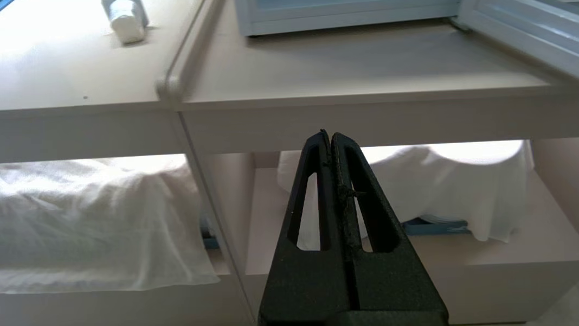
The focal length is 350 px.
Of the two, the cup at column 127, row 19 and the spot at column 159, row 93, the farther is the cup at column 127, row 19.
The spot at column 525, row 46 has a depth from the camera of 455 mm.
The distance from the camera to the spot at column 201, row 291 comes out to 879 mm.
